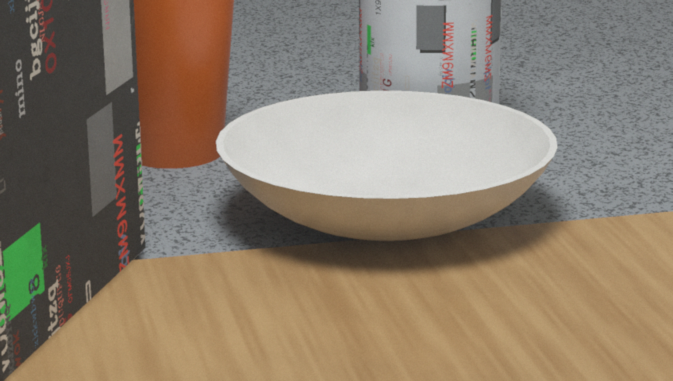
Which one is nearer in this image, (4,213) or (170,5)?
(4,213)

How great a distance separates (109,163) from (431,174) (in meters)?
0.173

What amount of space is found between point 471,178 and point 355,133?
6.3 centimetres

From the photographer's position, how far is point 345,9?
1.095 m

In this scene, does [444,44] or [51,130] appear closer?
[51,130]

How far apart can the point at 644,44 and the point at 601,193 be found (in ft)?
0.864

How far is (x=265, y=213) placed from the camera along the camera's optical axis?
0.749 m

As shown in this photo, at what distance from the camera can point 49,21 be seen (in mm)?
597

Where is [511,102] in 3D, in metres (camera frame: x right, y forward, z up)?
(0.092, 0.901, 0.046)

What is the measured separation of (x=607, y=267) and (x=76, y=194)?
8.36 inches

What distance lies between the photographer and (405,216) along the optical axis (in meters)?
0.671

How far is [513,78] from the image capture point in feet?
3.098

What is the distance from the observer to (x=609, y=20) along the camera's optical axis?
1.064 meters

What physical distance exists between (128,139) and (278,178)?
9.7cm

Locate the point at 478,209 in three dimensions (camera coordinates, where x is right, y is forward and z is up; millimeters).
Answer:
(57, 683, -8)

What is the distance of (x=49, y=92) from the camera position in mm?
602

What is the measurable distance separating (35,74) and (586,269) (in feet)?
0.767

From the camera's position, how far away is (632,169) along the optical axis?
800 millimetres

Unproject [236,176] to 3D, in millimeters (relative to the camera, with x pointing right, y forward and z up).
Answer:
(-41, 705, 6)

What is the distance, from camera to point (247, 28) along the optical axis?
3.448 ft

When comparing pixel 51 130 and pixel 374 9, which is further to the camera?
pixel 374 9
